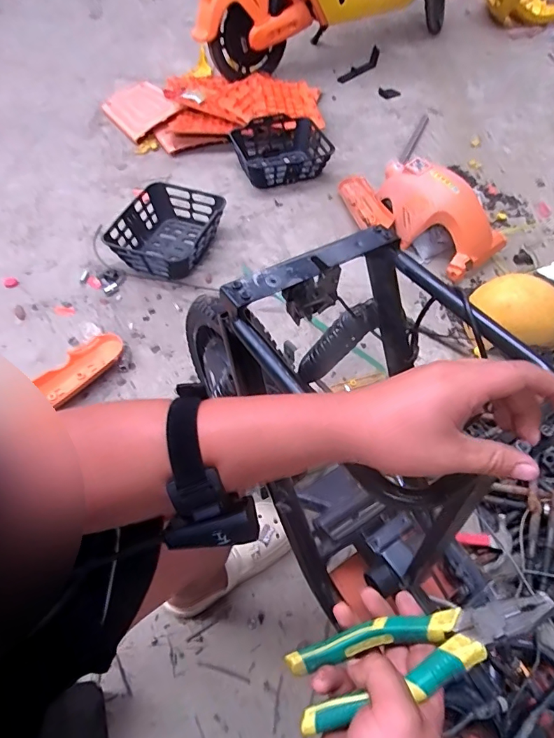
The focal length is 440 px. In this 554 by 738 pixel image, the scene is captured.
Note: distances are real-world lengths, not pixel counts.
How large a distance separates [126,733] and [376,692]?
639 millimetres

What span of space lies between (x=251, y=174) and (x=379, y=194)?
460mm

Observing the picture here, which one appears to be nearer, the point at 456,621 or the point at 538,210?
the point at 456,621

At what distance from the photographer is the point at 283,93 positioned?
1811mm

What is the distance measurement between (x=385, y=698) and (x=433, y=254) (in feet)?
4.182

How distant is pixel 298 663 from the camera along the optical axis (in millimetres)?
336

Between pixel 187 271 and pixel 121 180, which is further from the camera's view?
pixel 121 180

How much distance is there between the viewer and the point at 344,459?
11.71 inches

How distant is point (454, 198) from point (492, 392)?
1.111 metres

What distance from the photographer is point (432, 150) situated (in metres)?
1.736

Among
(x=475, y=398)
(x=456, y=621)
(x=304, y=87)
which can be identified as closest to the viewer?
(x=475, y=398)

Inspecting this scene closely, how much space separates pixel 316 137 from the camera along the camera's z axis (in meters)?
1.659

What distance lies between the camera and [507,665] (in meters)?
0.547

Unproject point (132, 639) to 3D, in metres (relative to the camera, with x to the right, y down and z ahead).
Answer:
(-0.249, 0.465, 0.761)

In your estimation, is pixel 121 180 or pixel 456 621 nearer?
pixel 456 621

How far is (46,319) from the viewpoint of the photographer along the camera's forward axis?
118.0 cm

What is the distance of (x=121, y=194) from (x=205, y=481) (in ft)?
4.851

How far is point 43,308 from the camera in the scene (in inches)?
46.49

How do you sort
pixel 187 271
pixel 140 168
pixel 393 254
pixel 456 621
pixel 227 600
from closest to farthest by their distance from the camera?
pixel 456 621 → pixel 393 254 → pixel 227 600 → pixel 187 271 → pixel 140 168

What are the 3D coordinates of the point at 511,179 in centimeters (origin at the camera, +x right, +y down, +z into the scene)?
(84.9, -68.8, 159.9)

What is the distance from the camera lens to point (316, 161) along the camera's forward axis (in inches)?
58.37

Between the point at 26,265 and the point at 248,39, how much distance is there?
1398 mm

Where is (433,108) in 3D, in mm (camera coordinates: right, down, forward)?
(646, -1078, 1827)
